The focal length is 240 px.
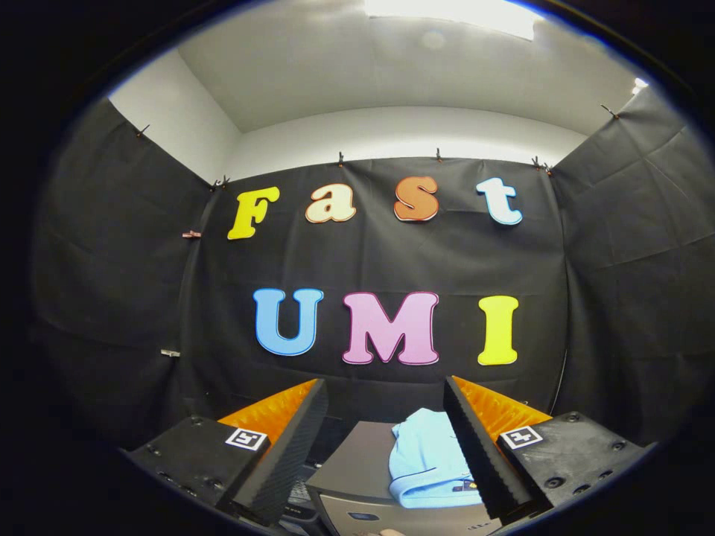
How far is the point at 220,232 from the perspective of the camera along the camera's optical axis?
3.910ft

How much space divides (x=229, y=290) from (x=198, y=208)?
0.67 metres

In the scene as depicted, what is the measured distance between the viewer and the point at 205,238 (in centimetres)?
120.2

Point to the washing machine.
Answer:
[352,465]

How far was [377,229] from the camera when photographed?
99.5cm

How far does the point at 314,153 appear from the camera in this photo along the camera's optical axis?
143.0 centimetres

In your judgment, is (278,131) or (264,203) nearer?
(264,203)

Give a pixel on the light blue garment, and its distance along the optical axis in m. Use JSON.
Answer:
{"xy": [427, 458], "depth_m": 0.272}

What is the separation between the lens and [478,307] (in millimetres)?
795

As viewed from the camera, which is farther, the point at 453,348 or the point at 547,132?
the point at 547,132

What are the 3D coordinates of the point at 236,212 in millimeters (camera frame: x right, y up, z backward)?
(-685, 357, -1219)

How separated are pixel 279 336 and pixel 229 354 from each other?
29.8 centimetres

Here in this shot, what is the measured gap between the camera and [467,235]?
89.6cm

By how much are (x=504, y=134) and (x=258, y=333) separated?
2038 millimetres

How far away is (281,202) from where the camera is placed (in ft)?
3.83

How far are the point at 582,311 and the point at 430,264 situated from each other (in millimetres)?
665

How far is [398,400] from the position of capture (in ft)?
2.41

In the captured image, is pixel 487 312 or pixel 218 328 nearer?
pixel 487 312

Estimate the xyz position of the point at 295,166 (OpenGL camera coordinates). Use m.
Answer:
(-0.415, 0.743, -1.407)
